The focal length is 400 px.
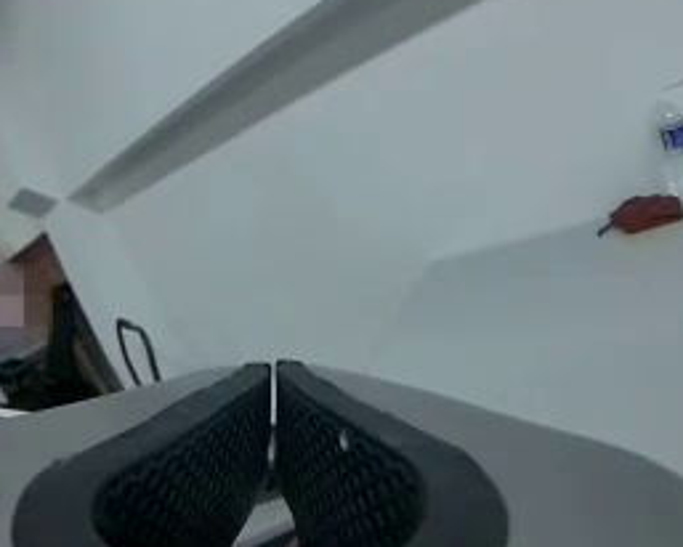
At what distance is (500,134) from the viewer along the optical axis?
2.537ft

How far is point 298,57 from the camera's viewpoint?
84.1 centimetres

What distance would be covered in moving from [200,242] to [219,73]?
0.652 m

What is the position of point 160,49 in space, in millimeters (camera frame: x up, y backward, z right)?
(557, -834, -448)

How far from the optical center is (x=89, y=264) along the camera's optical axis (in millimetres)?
1481

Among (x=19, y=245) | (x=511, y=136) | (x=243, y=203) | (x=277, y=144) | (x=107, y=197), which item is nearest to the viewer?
(x=511, y=136)

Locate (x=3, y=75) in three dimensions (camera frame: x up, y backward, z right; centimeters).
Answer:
(79.6, -120.5, -145.1)

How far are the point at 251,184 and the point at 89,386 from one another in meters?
1.628

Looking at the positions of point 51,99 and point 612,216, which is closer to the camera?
point 612,216

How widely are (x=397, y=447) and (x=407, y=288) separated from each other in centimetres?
98.2

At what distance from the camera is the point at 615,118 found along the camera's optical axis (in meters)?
0.673

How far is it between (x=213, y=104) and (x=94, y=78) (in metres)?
0.435

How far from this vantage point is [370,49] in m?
0.775

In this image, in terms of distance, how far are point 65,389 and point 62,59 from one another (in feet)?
5.360

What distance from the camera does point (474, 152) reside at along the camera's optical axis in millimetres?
815

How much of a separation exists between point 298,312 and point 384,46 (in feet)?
2.635

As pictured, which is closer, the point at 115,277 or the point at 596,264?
the point at 596,264

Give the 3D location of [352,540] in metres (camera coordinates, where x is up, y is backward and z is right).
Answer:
(-0.059, -0.086, 0.004)

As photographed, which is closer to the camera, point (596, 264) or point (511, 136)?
point (596, 264)

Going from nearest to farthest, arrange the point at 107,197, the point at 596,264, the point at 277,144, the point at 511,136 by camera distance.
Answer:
the point at 596,264 < the point at 511,136 < the point at 277,144 < the point at 107,197

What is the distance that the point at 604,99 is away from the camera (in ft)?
2.174

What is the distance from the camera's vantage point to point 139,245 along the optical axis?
1488 mm

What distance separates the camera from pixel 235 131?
1022 mm
